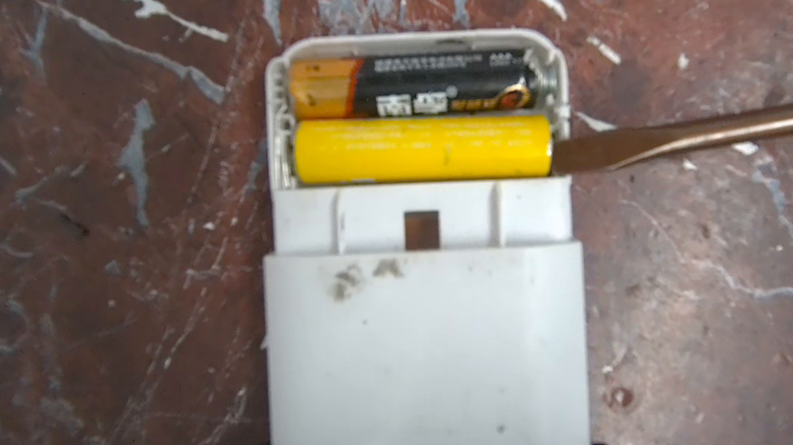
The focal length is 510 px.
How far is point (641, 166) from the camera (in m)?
0.099
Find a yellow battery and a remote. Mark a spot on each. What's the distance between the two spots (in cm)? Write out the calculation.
Yellow battery: pixel (423, 149), depth ≈ 8.4 cm
Remote: pixel (425, 361), depth ≈ 8.1 cm
Gap across the image ≈ 3.2 cm
Depth gap = 8.4 − 8.1 = 0.3 cm
Total distance = √(gap across the image² + depth gap²) = √(3.2² + 0.3²) = 3.2 cm
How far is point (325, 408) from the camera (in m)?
0.081
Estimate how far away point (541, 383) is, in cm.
8.2
